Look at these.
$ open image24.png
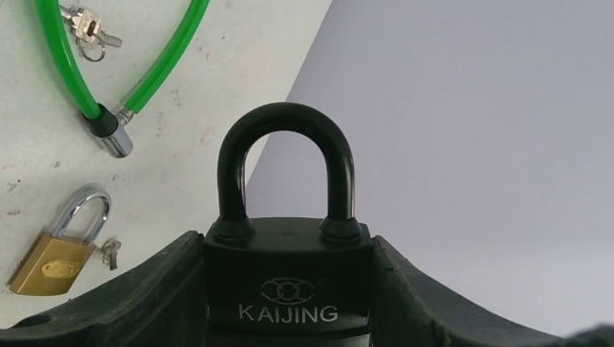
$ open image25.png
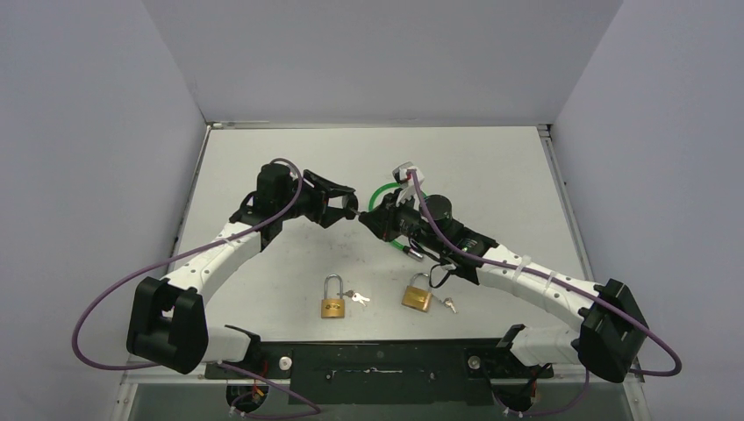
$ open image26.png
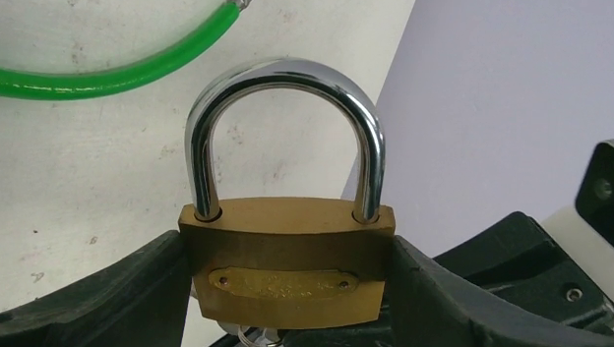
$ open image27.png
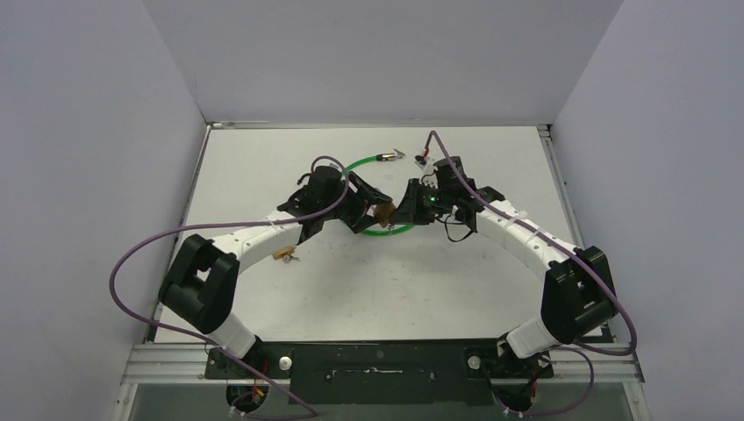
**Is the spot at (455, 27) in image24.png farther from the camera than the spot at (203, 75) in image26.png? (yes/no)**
yes

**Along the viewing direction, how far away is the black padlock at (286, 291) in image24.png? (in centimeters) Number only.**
12.7

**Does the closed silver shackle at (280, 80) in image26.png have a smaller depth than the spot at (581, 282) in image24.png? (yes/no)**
yes

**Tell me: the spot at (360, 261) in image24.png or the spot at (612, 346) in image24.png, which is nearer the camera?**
spot at (612, 346) in image24.png

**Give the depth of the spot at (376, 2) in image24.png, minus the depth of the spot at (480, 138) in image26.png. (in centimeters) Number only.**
11.4

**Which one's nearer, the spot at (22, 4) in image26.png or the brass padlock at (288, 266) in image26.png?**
brass padlock at (288, 266) in image26.png

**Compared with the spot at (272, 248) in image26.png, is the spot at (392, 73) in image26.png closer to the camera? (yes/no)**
no

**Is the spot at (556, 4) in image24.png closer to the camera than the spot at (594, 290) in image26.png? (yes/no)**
no

